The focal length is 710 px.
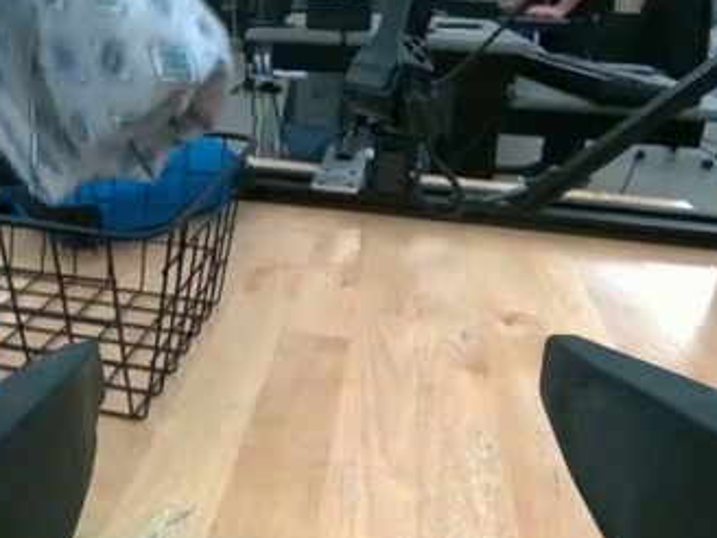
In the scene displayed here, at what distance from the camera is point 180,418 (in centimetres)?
39.7

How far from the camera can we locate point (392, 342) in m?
0.506

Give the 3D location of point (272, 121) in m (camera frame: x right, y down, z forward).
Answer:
(-0.148, -0.251, 1.185)

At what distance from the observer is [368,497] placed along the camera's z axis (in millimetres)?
359

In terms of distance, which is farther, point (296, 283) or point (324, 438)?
point (296, 283)

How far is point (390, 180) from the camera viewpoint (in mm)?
777

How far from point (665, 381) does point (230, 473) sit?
0.987 ft

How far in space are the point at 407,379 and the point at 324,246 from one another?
22.8cm

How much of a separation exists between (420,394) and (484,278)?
202 mm

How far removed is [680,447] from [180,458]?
0.320 metres

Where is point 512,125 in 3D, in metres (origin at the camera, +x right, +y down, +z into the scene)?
(0.245, -0.233, 1.181)

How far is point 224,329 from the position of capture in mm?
497

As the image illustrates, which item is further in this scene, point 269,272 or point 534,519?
point 269,272

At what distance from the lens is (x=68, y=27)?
28.6 centimetres

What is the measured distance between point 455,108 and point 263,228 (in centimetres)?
59.8

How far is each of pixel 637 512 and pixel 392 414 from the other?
0.340m

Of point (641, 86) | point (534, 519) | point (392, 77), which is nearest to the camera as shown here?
point (534, 519)

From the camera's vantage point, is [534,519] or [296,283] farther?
[296,283]

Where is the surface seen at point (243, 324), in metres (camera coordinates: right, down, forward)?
(-0.084, 0.040, 0.506)

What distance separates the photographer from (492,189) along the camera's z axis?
0.803 meters

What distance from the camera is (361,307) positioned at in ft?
1.813

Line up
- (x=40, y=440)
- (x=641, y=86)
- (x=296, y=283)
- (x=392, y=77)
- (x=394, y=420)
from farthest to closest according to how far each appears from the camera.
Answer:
(x=641, y=86)
(x=392, y=77)
(x=296, y=283)
(x=394, y=420)
(x=40, y=440)

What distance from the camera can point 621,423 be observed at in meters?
0.094
